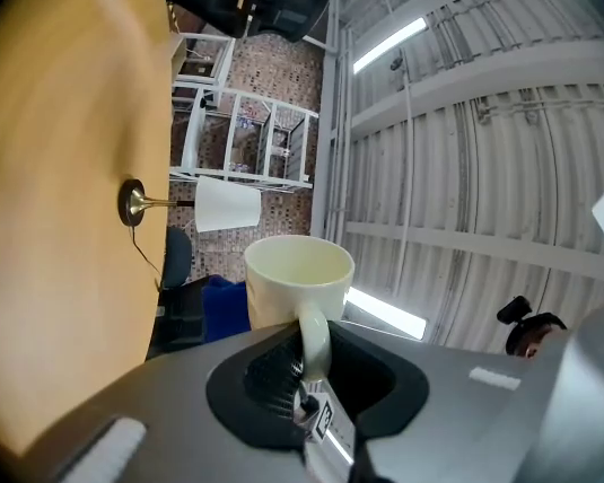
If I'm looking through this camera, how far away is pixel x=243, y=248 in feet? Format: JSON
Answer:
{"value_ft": 7.7}
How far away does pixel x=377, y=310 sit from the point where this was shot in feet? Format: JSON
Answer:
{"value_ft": 5.0}
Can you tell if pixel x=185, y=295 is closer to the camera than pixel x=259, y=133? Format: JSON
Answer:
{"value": true}
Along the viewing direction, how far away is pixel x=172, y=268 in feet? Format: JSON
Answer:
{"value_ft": 3.1}
